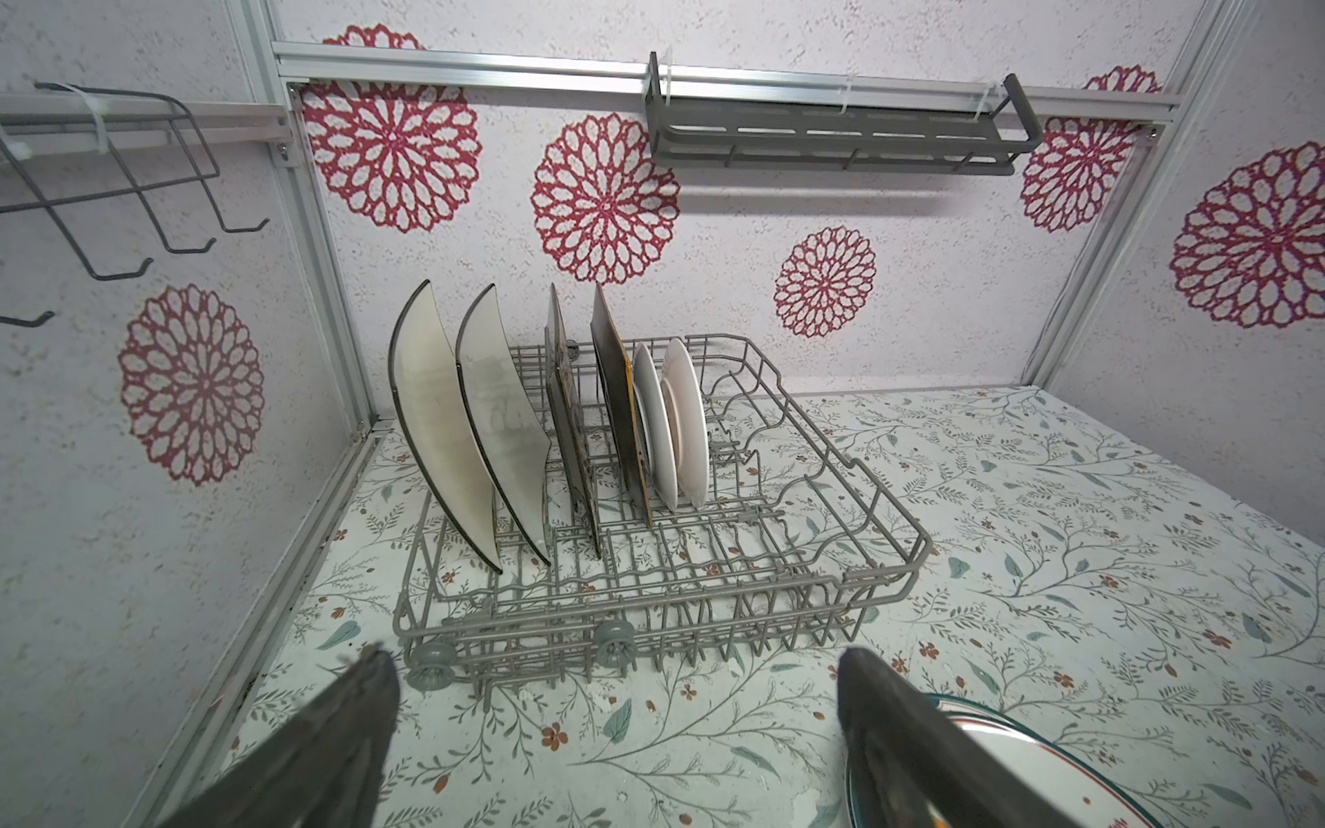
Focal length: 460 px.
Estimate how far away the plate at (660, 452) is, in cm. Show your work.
True span ≈ 16.5 cm
Edges: (641, 343), (670, 508)
Span in the image = √((670 − 641)² + (508 − 343)²) = 168 px
Distance = focal length × true span / span in the image = 460 × 16.5 / 168 = 45.2 cm
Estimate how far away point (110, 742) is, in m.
0.33
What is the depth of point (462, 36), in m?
0.54
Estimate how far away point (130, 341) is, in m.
0.36
